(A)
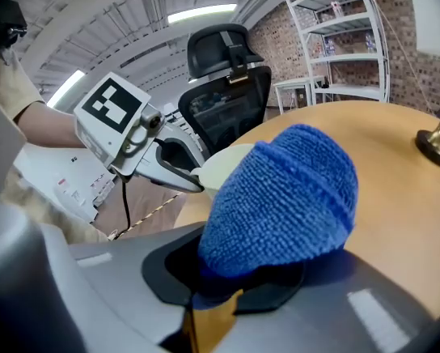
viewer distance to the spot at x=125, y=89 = 10cm
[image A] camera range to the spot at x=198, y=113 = 48cm
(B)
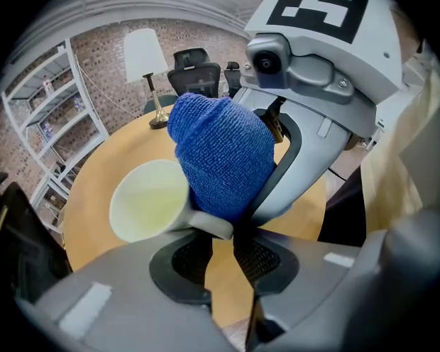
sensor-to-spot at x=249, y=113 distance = 7cm
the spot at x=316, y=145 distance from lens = 6cm
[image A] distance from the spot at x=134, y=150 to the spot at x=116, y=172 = 4cm
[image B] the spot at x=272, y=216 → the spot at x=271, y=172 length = 4cm
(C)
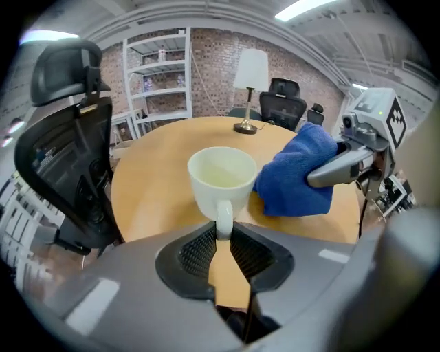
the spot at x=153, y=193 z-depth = 19cm
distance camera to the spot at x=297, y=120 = 84cm
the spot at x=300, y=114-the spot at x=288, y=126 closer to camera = the spot at x=300, y=114
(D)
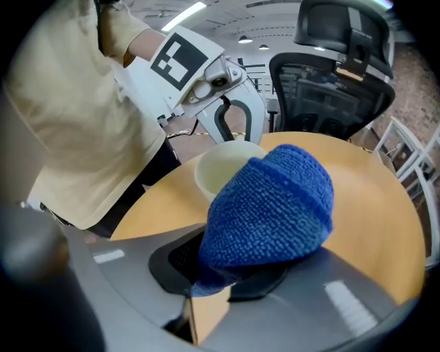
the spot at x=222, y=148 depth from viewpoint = 15cm
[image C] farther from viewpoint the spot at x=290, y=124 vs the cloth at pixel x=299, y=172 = the spot at x=290, y=124
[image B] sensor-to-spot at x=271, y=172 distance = 9cm
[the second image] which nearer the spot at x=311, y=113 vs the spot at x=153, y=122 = the spot at x=311, y=113
